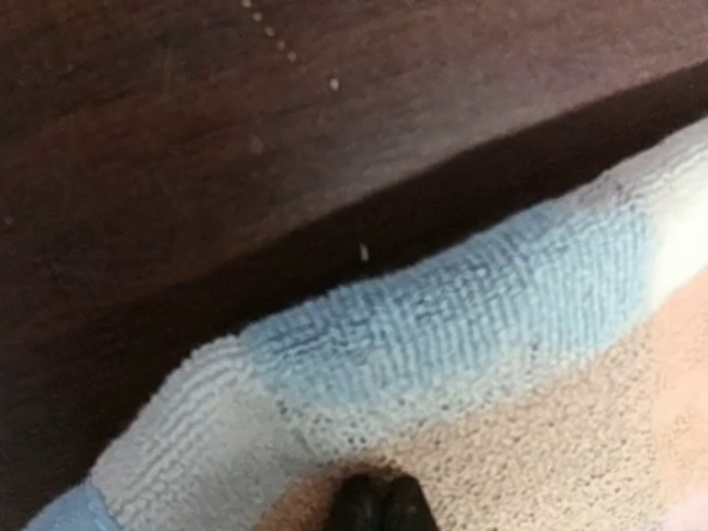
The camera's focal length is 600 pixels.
Looking down the gripper's axis, how far ahead of the tips is the towel at (x=619, y=374)? Give it in centimetres. Digits only. Answer: 1.4
Where does the towel at (x=619, y=374) sit laterally compared with the fingertips? Give it in centimetres. Answer: right 4.3
What is the vertical displacement of the towel at (x=619, y=374) from the gripper axis in the gripper frame? Give it in centimetres. Answer: up 1.6
